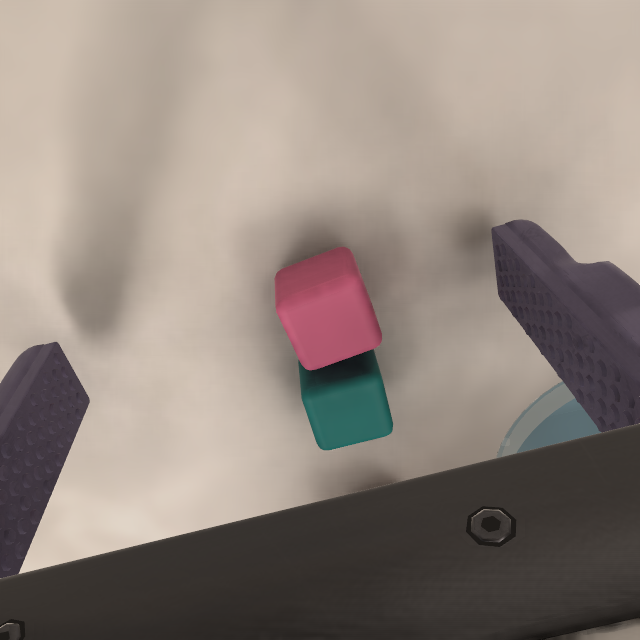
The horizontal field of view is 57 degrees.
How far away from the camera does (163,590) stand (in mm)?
61

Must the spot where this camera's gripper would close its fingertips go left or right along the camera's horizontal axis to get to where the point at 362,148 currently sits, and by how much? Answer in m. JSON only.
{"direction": "right", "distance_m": 0.020}

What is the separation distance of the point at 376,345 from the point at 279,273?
32 millimetres

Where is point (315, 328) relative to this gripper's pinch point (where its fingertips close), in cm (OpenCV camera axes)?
(0.9, 0.3, -0.8)

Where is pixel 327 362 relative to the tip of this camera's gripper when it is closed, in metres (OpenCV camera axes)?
(0.012, 0.011, -0.003)

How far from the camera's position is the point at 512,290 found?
5.49 inches

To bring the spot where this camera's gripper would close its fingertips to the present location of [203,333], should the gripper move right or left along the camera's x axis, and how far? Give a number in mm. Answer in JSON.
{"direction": "left", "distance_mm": 23}

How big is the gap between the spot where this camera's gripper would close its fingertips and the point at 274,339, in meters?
0.019

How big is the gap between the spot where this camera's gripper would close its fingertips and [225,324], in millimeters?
22

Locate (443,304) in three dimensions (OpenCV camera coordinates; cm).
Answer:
(3.5, -0.4, 16.9)

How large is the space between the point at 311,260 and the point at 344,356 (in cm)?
2.7

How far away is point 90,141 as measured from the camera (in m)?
0.140

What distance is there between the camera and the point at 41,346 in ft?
0.486

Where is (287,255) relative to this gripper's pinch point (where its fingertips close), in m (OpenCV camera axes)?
(0.001, -0.016, 0.005)

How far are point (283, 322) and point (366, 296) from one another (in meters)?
0.021

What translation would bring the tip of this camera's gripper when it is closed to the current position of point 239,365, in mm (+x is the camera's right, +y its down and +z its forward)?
(-13, 14, 21)

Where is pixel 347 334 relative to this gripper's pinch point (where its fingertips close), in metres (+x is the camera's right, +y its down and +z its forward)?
(0.017, 0.004, -0.007)

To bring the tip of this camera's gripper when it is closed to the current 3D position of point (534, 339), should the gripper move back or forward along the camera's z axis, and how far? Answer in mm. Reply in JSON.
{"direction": "back", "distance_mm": 20}

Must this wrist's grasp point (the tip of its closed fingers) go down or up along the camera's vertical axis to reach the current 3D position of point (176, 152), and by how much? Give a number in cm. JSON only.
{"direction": "up", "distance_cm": 3.9}

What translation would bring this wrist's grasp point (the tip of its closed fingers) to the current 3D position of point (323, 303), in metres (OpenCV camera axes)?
(0.011, -0.003, -0.012)
